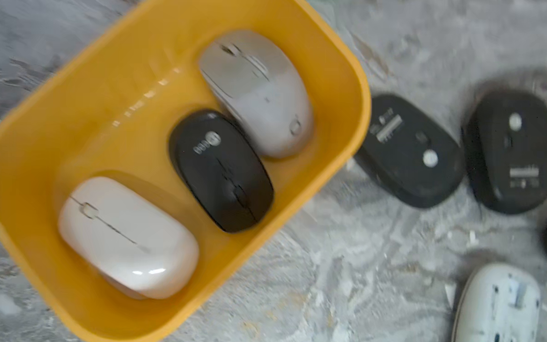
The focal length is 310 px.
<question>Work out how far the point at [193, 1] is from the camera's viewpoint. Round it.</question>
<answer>Looks like 9 in.</answer>
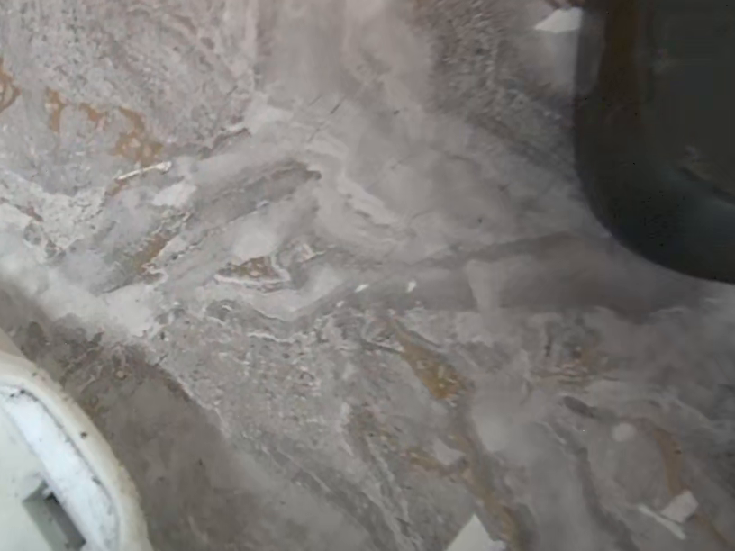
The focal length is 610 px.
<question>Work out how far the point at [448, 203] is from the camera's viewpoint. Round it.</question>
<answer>Looks like 7 in.</answer>
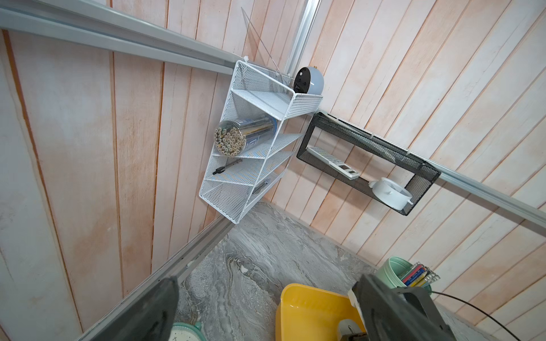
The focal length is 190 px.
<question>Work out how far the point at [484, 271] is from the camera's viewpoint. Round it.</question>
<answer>Looks like 23 in.</answer>
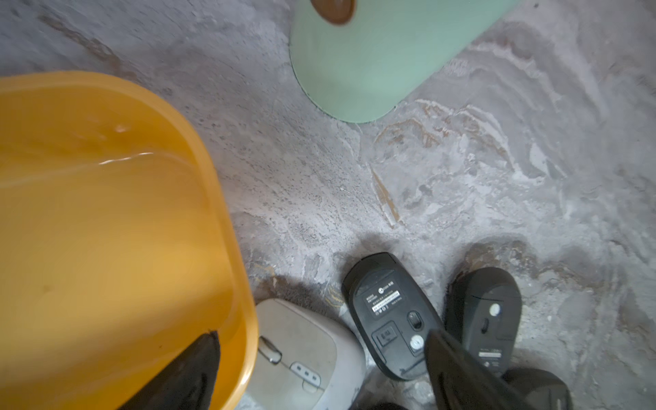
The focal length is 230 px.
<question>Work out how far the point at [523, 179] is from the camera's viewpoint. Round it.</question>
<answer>Looks like 9 in.</answer>
